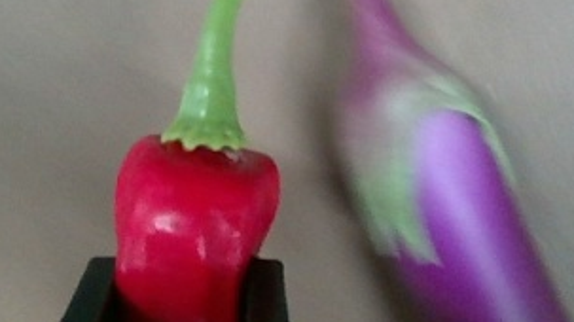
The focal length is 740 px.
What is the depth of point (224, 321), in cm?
14.0
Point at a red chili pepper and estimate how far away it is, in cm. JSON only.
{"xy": [196, 196], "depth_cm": 14.0}
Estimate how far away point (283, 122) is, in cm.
21.0
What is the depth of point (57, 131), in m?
0.220
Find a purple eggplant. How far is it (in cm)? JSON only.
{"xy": [427, 169], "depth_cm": 19.3}
